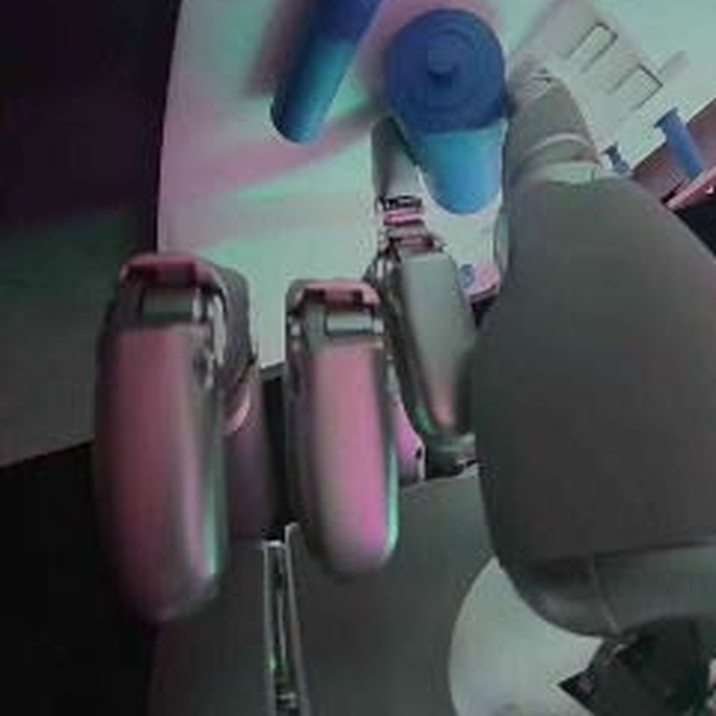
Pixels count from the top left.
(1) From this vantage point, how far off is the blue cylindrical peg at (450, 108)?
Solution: 0.097 m
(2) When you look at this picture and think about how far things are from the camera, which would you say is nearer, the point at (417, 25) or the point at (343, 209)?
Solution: The point at (417, 25)
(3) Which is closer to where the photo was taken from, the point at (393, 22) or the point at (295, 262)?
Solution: The point at (393, 22)
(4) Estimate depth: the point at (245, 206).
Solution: 0.145 m
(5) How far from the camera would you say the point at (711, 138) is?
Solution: 0.324 m
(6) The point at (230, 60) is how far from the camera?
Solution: 0.088 m
